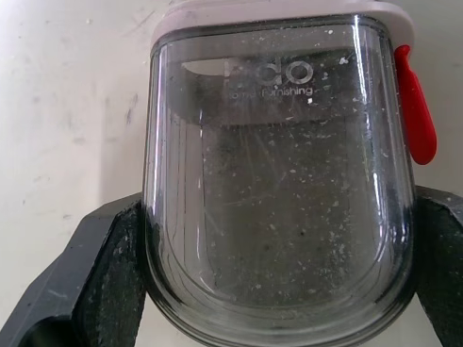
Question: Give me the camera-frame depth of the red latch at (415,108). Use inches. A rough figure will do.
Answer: approx. 4 in

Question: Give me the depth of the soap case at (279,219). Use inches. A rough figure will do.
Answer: approx. 3 in

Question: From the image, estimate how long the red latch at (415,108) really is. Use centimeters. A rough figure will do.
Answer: approx. 3 cm

